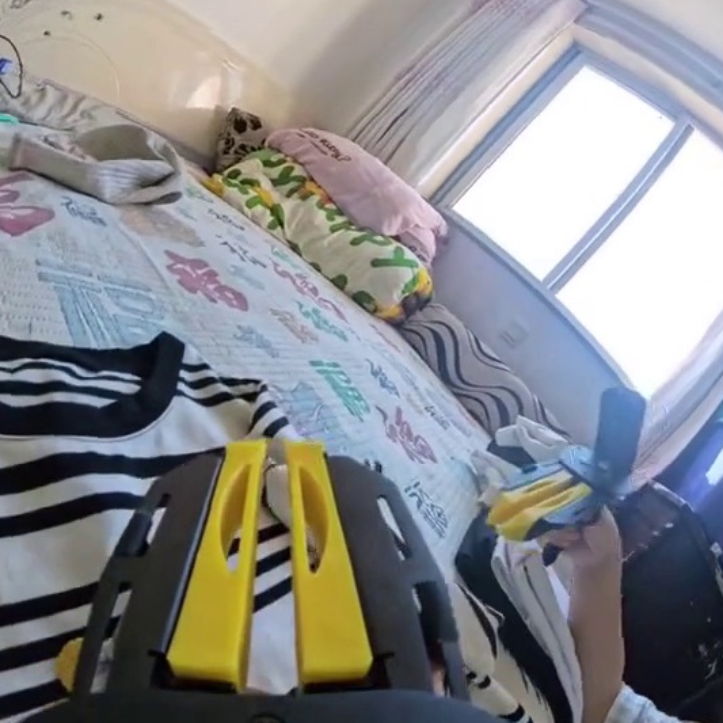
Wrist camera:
* **farther item, the spot at pixel (277, 337) vs the spot at pixel (480, 266):** The spot at pixel (480, 266)
* **nearer item, the spot at pixel (361, 704) vs the spot at pixel (531, 555):** The spot at pixel (361, 704)
* **the spot at pixel (349, 398) observed depth:** 52.3 cm
* **less depth (the spot at pixel (166, 185) vs the spot at pixel (324, 118)):** The spot at pixel (166, 185)
